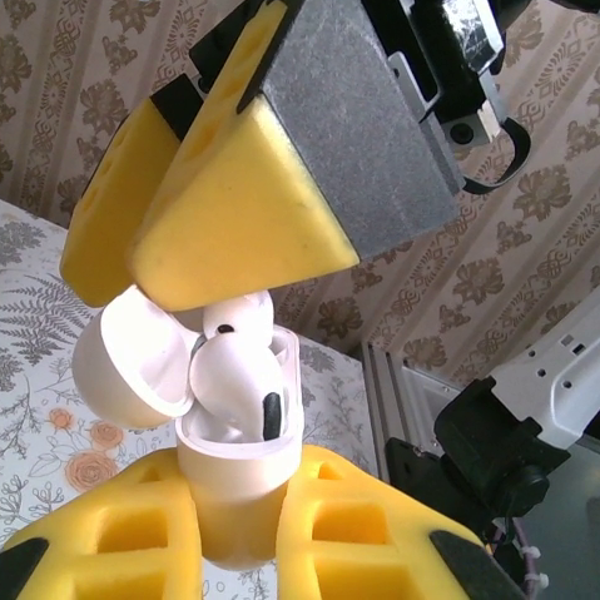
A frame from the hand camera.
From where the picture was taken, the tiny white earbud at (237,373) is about 0.079 metres away.
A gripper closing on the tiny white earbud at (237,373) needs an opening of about 0.015 metres.
